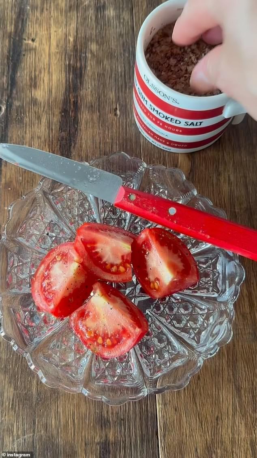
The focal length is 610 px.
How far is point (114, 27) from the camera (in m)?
0.542
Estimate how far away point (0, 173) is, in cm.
51.9
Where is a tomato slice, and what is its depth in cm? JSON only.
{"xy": [109, 322], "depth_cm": 44.7}
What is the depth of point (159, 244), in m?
0.455
